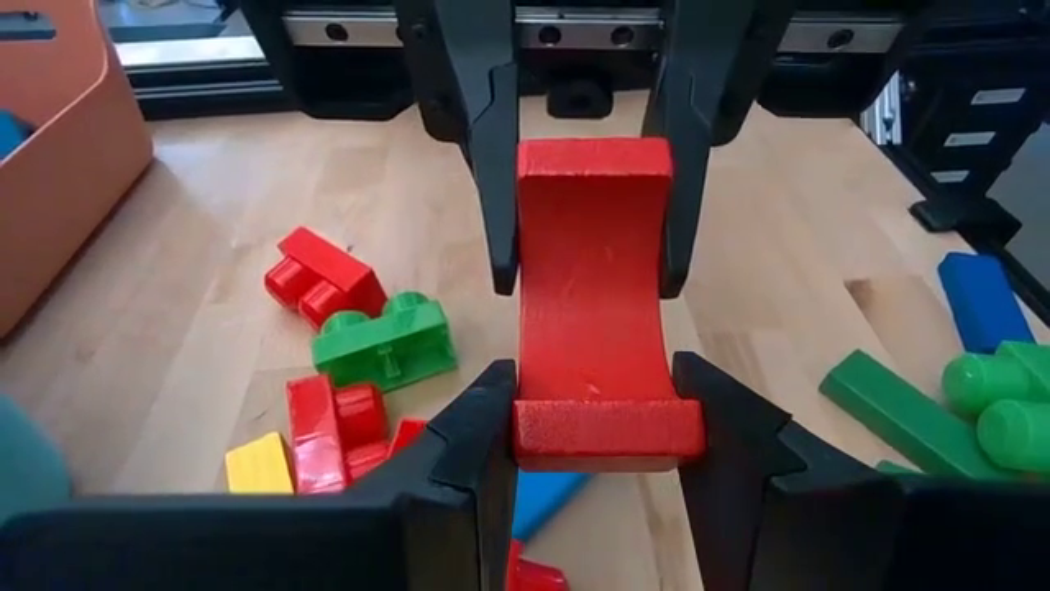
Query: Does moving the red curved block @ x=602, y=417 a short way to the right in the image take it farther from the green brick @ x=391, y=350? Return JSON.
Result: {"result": "yes"}
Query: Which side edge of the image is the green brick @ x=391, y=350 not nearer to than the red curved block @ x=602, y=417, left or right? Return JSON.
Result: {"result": "right"}
